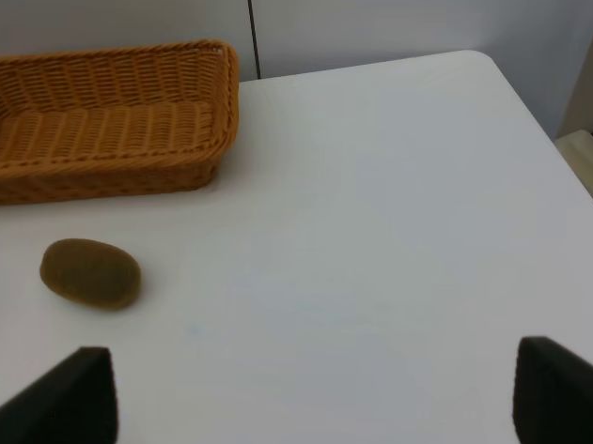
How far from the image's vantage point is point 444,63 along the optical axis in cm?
67.9

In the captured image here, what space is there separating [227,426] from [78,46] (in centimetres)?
48.4

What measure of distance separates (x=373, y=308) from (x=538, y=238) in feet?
0.515

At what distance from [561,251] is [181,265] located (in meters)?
0.315

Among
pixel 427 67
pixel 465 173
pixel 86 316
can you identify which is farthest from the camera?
pixel 427 67

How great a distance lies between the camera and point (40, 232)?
0.524 m

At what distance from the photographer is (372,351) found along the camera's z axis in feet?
1.357

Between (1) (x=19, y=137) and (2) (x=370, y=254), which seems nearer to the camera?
(2) (x=370, y=254)

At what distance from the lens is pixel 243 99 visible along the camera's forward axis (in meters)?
0.655

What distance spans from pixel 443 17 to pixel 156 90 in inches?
13.45

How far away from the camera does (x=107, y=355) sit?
11.5 centimetres

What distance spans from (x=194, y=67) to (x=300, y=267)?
280 mm

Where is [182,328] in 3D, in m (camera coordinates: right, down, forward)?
(-0.088, 0.083, 0.440)

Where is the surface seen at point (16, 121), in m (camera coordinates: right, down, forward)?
(-0.313, -0.112, 0.639)

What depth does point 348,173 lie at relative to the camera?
1.814 ft

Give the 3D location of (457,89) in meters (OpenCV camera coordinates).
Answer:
(0.180, -0.148, 0.640)

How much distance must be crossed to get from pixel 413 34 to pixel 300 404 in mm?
476

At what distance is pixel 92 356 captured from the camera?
0.110 meters

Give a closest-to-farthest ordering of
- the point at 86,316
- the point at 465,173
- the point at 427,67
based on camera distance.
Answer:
the point at 86,316 → the point at 465,173 → the point at 427,67

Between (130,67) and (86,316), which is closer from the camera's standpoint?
(86,316)

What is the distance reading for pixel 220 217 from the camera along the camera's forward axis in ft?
1.714

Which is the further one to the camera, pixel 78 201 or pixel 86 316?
pixel 78 201

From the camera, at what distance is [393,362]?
0.406 meters
